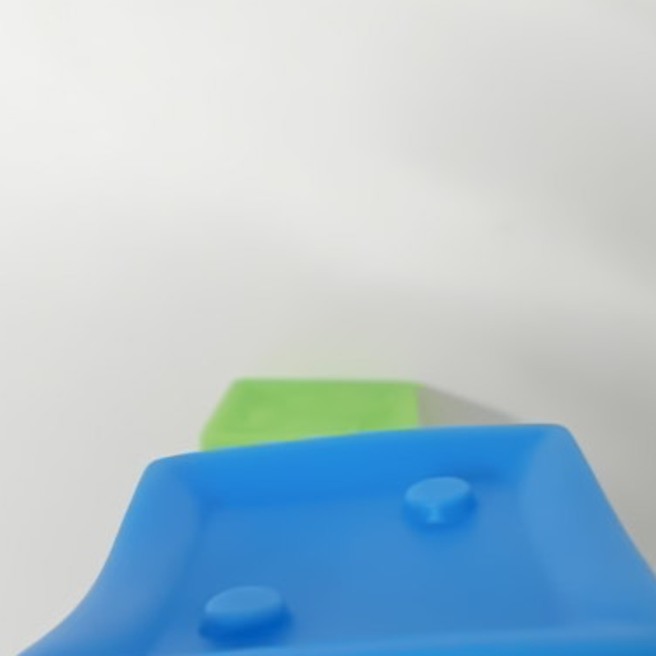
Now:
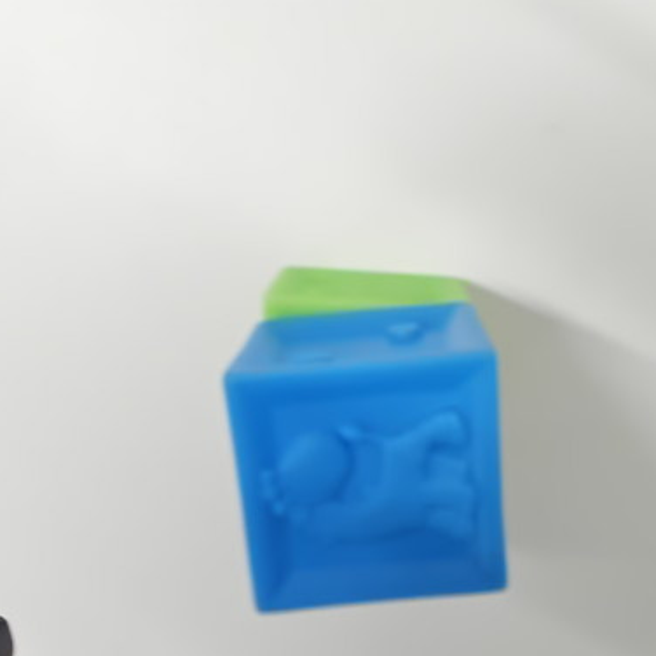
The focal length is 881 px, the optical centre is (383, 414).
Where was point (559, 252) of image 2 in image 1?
[519, 349]
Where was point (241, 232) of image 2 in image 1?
[188, 346]
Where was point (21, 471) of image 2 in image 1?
out of view
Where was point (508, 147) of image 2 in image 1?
[459, 247]
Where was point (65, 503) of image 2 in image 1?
[24, 626]
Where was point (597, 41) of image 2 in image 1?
[545, 135]
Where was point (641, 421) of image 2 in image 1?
[616, 515]
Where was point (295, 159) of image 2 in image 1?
[239, 270]
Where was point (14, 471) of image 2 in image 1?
out of view
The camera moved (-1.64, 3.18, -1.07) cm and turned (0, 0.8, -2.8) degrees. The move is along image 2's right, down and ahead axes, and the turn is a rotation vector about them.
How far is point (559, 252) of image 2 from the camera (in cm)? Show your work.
Match in image 1: (519, 349)
Lens distortion: small
Without the rotation = (519, 349) rotated by (0, -0.8, 2.8) degrees = (509, 356)
Parallax in y = 356 - 252 = 104 px
Pixels from centre = 356 - 414 = -58 px
Depth = (focal length * move down - pixels from centre * move ahead) / parallax = (881 * 3.18 - (-58) * (-1.07)) / 104 = (2801.58 - 62.06) / 104 = 2739.52 / 104 = 26.3 cm
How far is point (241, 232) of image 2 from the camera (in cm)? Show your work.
Match in image 1: (188, 346)
Lens distortion: small
Without the rotation = (188, 346) rotated by (0, -0.8, 2.8) degrees = (179, 336)
Parallax in y = 336 - 232 = 104 px
Pixels from centre = 336 - 414 = -78 px
Depth = (focal length * move down - pixels from centre * move ahead) / parallax = (881 * 3.18 - (-78) * (-1.07)) / 104 = (2801.58 - 83.46) / 104 = 2718.12 / 104 = 26.1 cm
